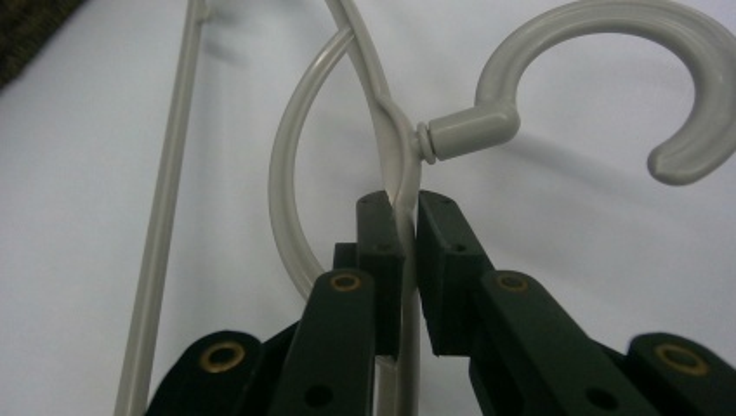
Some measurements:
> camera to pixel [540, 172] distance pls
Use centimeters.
Roughly 16.5 cm from the viewpoint.
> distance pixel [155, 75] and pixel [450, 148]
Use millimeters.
Approximately 203 mm.
